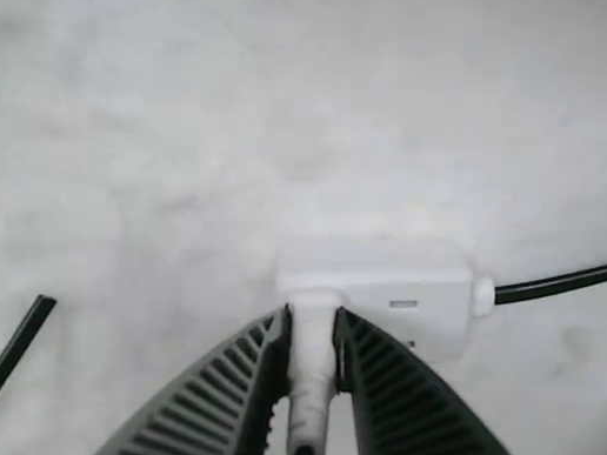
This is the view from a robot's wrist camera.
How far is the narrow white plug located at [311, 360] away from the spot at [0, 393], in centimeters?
roughly 10.3 cm
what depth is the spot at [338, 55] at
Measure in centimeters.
Around 12.2 cm.
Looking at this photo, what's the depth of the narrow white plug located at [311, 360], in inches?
Depth: 4.8 in.
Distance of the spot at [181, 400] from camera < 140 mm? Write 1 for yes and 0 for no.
1
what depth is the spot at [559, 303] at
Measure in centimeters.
16.1 cm, roughly.
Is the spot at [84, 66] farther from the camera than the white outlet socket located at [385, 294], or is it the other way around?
The white outlet socket located at [385, 294] is the farther one.
